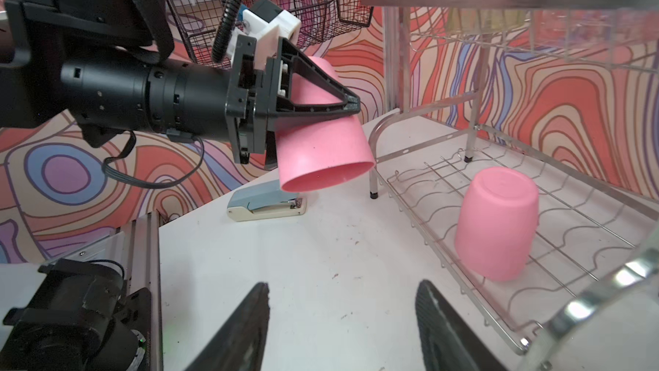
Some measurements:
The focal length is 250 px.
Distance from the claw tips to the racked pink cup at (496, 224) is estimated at 22.5 cm.
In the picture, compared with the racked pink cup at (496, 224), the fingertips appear lower.
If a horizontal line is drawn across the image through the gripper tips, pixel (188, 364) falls below it.
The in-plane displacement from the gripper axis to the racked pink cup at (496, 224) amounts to 16.3 cm right and 8.5 cm down.
